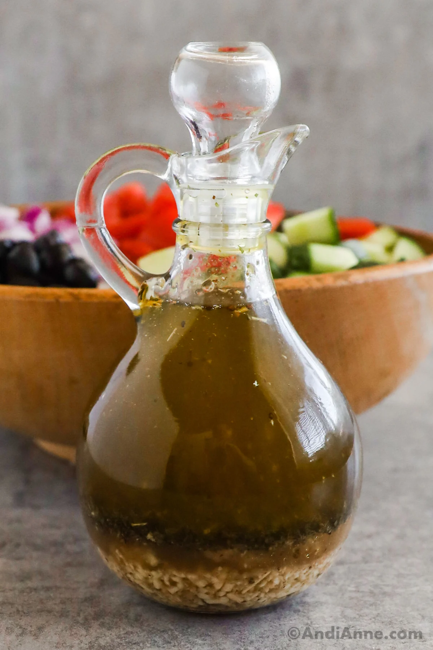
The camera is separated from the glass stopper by 32.1 centimeters.
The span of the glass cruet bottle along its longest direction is 16.6 centimeters.
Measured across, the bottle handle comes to 3.0 centimeters.
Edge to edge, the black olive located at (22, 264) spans 1.6 centimeters.
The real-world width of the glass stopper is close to 3.1 centimeters.
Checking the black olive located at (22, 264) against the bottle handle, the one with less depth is the bottle handle.
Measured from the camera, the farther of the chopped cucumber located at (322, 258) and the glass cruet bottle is the chopped cucumber.
